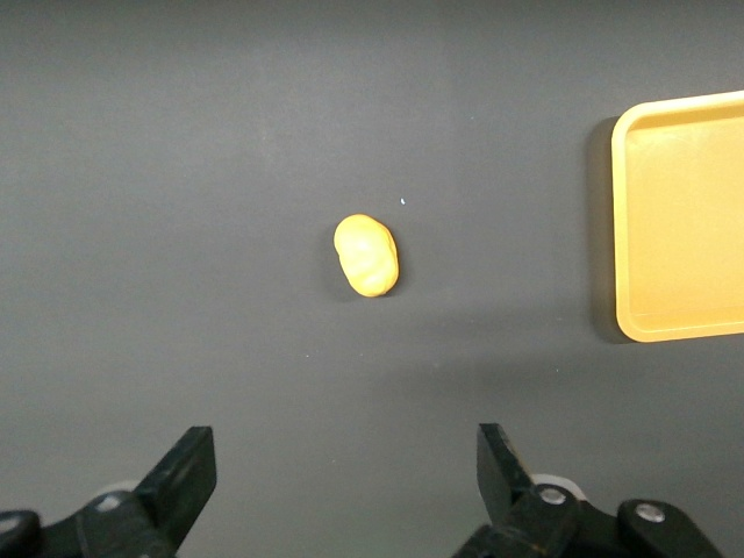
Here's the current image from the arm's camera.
**Question:** The potato: how wide? Round it. Write numbers in words.
**Answer:** seven centimetres

**Question:** Longest visible extent of the potato? Round it. Write numbers in words.
**Answer:** nine centimetres

**Question:** How much distance separates the camera from the potato? Round it. Write numbers in words.
**Answer:** forty-eight centimetres

**Question:** distance from camera to the tray? Round it. Write numbers in words.
**Answer:** fifty-one centimetres

